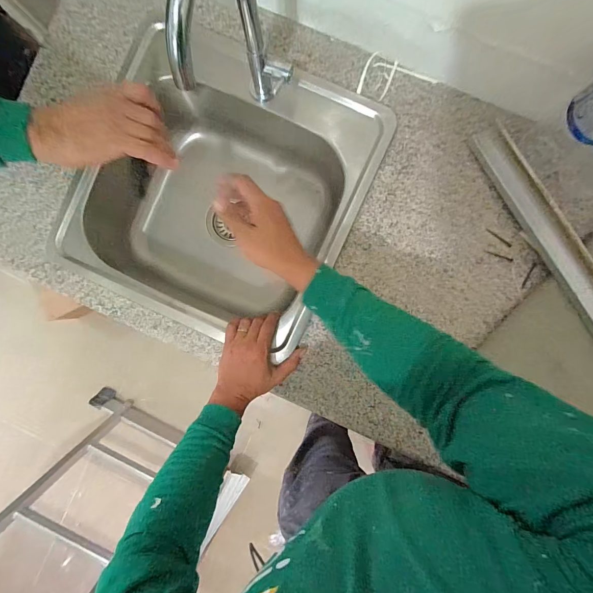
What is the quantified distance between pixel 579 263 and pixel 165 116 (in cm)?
74.9

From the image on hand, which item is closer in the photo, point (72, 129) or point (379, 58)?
point (72, 129)

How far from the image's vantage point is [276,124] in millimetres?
656

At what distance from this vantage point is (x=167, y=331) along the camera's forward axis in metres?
0.579

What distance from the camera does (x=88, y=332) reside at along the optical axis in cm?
166.9

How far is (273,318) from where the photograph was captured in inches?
21.79

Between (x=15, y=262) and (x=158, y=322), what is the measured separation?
0.893ft

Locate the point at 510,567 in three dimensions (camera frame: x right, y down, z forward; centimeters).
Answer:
(11.0, 14.0, 17.0)

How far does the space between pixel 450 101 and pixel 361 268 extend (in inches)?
12.35

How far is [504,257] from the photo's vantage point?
1.858 feet

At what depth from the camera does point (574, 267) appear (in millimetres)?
536

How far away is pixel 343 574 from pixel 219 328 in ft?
1.339

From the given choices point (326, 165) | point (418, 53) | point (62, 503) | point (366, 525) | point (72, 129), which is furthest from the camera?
point (62, 503)

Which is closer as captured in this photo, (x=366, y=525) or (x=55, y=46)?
(x=366, y=525)

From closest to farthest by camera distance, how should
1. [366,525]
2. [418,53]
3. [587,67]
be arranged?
[366,525] < [587,67] < [418,53]

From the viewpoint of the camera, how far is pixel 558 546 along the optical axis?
167 mm

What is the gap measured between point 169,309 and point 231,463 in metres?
1.035

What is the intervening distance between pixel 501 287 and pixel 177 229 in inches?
24.56

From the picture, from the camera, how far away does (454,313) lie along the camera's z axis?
22.43 inches

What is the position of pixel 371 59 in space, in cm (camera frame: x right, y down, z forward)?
(12.5, -39.6, 57.9)

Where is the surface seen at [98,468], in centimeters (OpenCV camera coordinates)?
(-92.3, 80.4, 150.4)

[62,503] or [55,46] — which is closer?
[55,46]

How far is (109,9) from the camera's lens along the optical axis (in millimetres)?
581
